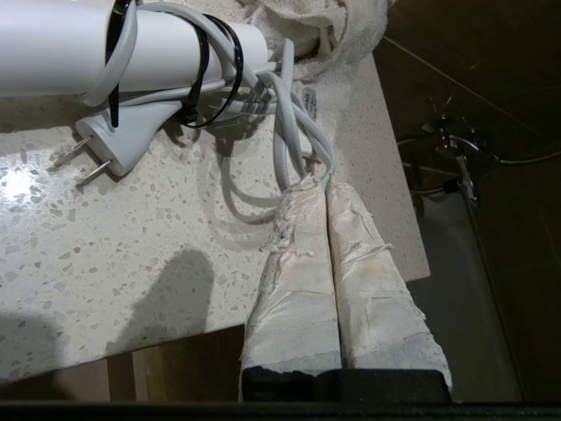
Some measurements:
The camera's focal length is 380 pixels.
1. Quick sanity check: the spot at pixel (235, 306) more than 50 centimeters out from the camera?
No.
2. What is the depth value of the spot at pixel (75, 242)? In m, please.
0.168 meters.
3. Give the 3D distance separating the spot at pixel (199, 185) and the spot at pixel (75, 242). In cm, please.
7.3 centimeters.
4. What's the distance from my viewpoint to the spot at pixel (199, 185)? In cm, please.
22.0 centimeters.
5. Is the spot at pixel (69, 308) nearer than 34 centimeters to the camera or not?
Yes.
